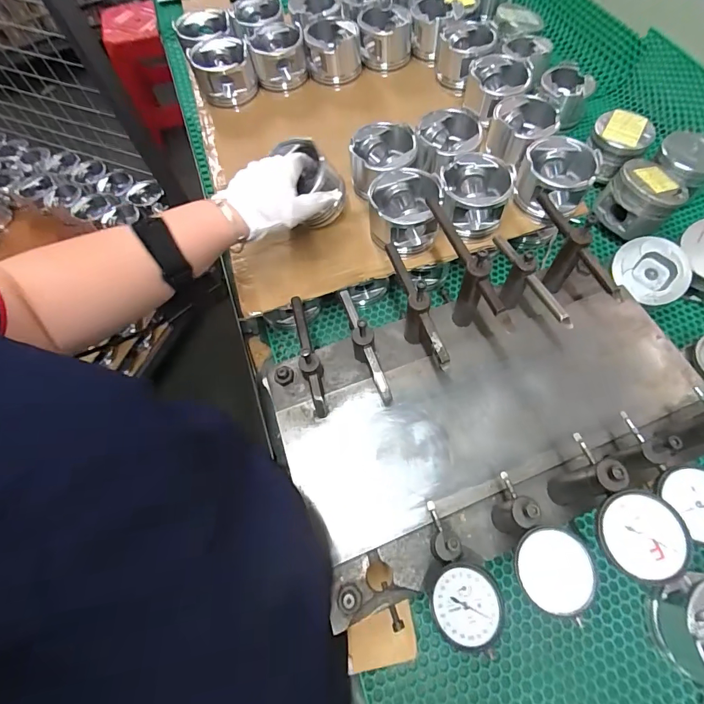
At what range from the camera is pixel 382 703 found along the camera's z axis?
0.454 meters

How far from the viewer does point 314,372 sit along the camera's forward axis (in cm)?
43.8

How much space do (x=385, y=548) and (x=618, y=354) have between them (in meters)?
0.313

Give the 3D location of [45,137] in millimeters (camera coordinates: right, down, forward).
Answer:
(-933, -663, 1249)

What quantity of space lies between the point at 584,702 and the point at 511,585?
0.115 meters

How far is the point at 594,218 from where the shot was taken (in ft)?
2.089

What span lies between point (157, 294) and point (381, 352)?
0.239m

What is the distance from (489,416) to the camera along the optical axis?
414 millimetres

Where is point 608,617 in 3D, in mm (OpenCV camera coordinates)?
(279, 284, 460)

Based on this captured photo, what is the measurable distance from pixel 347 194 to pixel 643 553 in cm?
52.5

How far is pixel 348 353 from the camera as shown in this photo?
1.547 ft

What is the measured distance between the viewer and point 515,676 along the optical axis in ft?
1.481

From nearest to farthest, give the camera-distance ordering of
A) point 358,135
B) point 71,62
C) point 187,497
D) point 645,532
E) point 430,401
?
point 187,497, point 645,532, point 430,401, point 358,135, point 71,62

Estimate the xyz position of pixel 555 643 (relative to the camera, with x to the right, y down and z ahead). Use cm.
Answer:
(21.7, 30.3, 45.5)

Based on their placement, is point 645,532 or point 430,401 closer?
point 645,532

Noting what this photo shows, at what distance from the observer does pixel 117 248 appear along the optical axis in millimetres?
384

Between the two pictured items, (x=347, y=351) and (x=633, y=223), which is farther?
(x=633, y=223)

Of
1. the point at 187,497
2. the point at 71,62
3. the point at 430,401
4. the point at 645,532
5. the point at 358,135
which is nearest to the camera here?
the point at 187,497

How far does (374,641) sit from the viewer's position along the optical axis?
1.479 ft

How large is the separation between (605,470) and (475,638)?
0.156m

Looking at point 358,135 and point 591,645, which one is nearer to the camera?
point 591,645

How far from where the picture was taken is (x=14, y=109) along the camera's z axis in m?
1.186

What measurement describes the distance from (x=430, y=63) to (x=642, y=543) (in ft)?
2.671
